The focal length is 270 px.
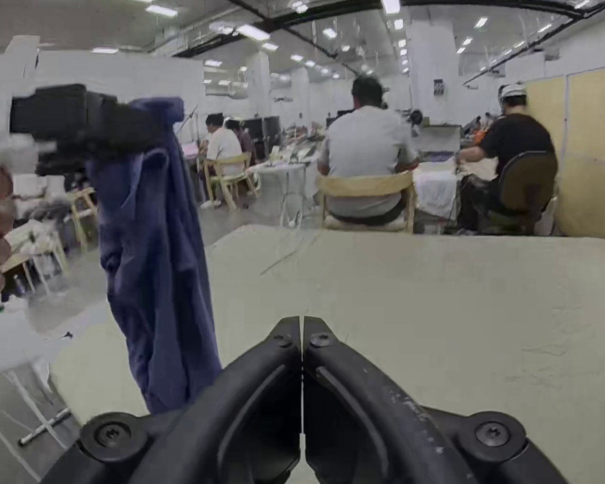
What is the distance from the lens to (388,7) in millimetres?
3951

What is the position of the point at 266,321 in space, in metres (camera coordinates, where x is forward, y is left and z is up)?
(0.753, 0.100, -0.226)

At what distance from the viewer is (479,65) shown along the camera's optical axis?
185.61 inches

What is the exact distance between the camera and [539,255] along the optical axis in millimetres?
793

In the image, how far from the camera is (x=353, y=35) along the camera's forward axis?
18.368 feet

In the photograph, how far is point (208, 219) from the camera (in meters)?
3.206

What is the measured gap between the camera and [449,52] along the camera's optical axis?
4589 millimetres

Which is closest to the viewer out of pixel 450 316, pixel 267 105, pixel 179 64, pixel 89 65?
pixel 450 316

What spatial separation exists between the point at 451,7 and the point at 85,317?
7861mm

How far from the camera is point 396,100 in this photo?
585.7 centimetres

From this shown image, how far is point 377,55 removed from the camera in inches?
221.98

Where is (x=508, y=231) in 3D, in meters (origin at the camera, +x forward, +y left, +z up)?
(1.449, -1.332, 0.018)

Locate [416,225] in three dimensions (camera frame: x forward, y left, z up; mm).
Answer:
(2103, -928, 119)

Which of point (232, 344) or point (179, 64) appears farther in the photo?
point (179, 64)

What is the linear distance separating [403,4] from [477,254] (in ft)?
20.196

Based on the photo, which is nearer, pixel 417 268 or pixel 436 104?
pixel 417 268

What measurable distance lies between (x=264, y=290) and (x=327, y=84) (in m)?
7.087

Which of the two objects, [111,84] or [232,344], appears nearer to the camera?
[232,344]

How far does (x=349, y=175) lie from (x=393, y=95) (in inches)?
233.11

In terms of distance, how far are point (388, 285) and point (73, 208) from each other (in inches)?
129.74

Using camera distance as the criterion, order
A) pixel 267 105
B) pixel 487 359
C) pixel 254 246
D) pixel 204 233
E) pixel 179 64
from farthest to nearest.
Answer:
pixel 267 105
pixel 179 64
pixel 204 233
pixel 254 246
pixel 487 359

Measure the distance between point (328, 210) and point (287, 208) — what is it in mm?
793

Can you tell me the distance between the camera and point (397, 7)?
395.6cm
